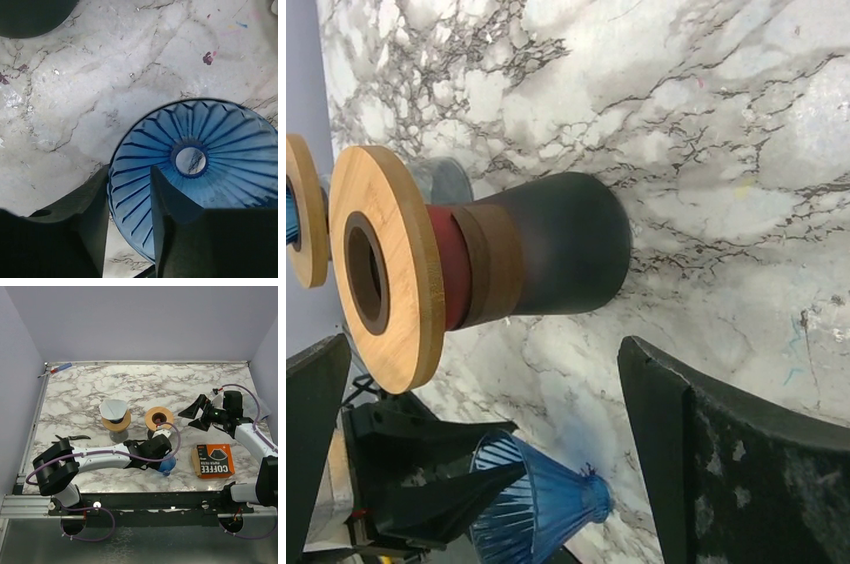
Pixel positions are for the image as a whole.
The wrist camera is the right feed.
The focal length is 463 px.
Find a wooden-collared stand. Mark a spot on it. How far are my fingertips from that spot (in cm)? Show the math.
Where the fingertips would meet: at (482, 345), depth ≈ 14.9 cm
Wooden-collared stand: at (300, 211), depth ≈ 33.0 cm
Forward = object depth - fingertip depth = 33.0 - 14.9 = 18.1 cm
Right of the fingertips ≈ -13.8 cm
Down from the fingertips ≈ -7.2 cm
Straight-line distance = sqrt(forward^2 + right^2 + down^2) = sqrt(18.1^2 + (-13.8)^2 + (-7.2)^2) = 23.9 cm
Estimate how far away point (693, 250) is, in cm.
23.6
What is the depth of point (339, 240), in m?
0.250
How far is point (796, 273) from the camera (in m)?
0.197
